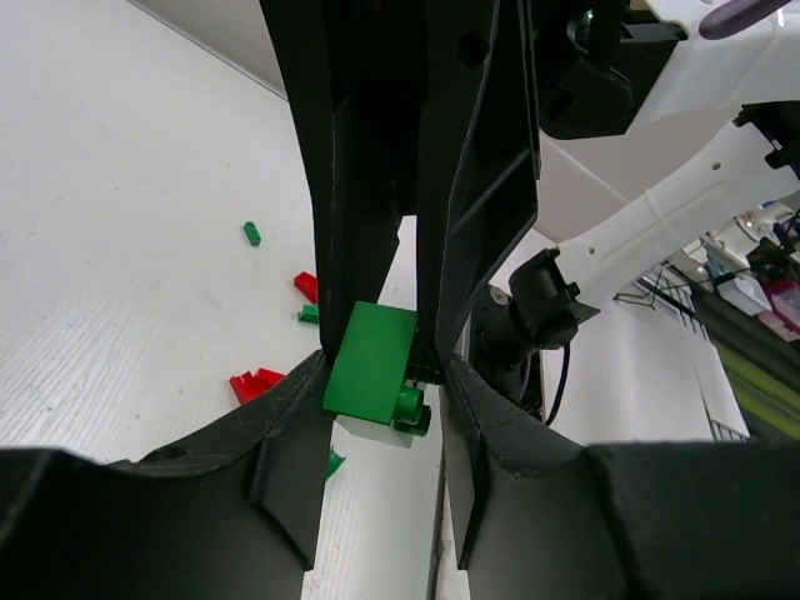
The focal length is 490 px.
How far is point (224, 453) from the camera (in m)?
0.074
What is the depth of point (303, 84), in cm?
13.5
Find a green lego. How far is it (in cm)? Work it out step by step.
Location: (365, 390)
Opposite edges: (373, 421), (406, 310)
Size in the image = sqrt((406 - 373)^2 + (421 - 310)^2) = 116 px
True size: about 3.1 cm
Depth = focal length * true size / size in the image = 490 * 3.1 / 116 = 13.1 cm
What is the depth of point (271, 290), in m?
0.469
